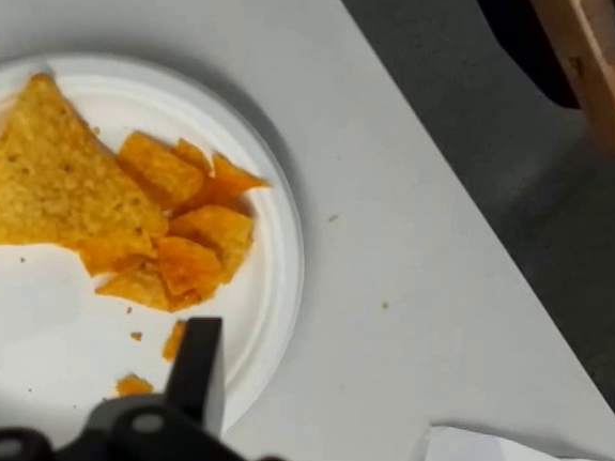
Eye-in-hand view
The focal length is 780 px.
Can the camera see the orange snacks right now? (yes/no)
Yes
